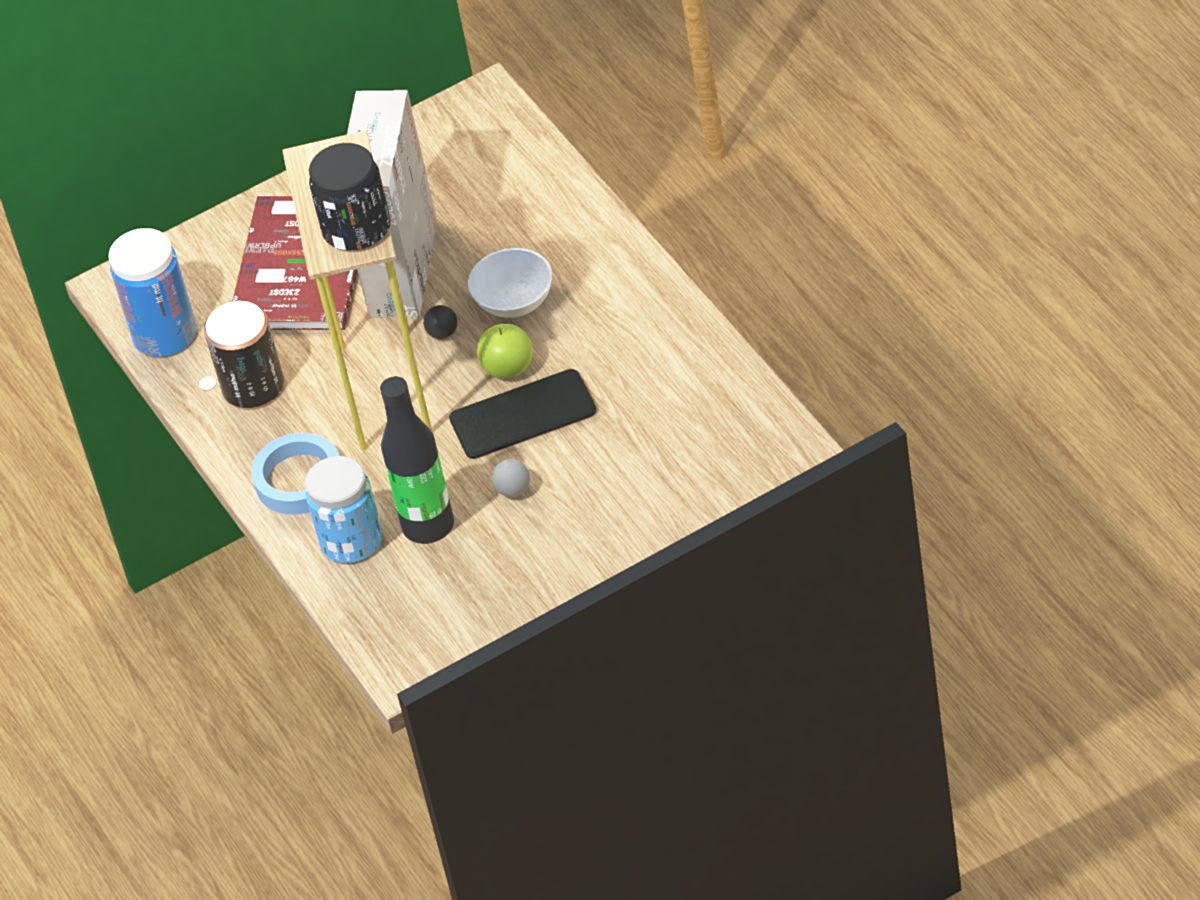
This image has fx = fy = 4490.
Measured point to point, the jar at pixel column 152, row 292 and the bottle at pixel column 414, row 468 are 0.45 m apart.
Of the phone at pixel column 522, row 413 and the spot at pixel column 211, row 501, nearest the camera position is the phone at pixel column 522, row 413.
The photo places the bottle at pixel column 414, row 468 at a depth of 4.90 m.
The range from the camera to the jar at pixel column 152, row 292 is 5.15 m.
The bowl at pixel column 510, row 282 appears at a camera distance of 5.24 m.
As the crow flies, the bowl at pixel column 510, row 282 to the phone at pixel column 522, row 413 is 0.21 m.
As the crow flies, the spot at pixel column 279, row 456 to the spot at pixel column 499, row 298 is 0.33 m.
